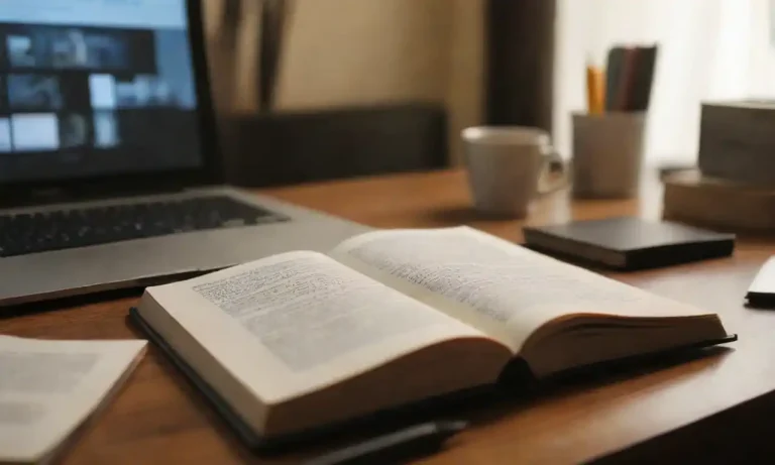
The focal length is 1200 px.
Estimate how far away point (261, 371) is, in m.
0.63
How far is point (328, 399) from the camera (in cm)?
60.8
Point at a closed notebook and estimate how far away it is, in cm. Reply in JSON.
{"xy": [629, 243], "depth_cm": 87.9}
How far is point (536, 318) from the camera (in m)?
0.66
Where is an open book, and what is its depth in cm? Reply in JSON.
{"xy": [399, 324], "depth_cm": 65.7}
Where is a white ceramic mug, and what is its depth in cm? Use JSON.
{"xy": [508, 166], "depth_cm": 105.0}
